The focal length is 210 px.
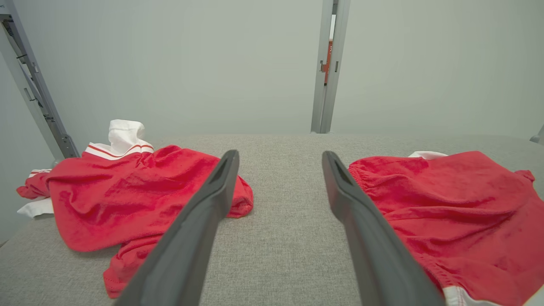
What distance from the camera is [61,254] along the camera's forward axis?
21.7cm

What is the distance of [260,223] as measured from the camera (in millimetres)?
250

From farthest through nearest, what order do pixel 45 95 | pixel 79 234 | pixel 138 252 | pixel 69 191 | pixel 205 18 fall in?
1. pixel 45 95
2. pixel 205 18
3. pixel 69 191
4. pixel 79 234
5. pixel 138 252

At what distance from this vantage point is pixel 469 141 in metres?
0.467

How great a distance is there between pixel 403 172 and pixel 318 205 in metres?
0.127

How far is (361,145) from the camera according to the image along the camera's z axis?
0.432 meters

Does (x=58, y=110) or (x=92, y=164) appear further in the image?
(x=58, y=110)

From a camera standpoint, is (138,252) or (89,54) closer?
(138,252)

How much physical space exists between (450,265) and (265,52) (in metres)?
0.668

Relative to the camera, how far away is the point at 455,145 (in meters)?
0.444

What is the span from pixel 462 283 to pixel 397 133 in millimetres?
759

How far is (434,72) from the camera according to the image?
701 mm

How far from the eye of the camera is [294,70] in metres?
0.695

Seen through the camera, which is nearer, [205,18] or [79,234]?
[79,234]

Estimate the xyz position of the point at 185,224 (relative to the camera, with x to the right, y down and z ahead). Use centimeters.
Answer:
(-2.7, 2.5, 6.6)

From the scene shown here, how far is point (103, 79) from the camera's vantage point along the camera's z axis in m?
0.694

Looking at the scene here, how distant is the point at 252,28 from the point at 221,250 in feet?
2.076

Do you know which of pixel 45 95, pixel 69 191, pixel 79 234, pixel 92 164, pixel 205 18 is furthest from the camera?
pixel 45 95

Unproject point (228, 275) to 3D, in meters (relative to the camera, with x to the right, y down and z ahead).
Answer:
(-0.042, 0.126, 0.201)

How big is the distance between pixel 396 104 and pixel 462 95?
0.253m

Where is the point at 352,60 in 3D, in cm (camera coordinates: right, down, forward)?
(27.0, -28.9, 68.1)

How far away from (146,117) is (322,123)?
2.170ft

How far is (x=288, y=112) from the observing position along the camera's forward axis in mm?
762
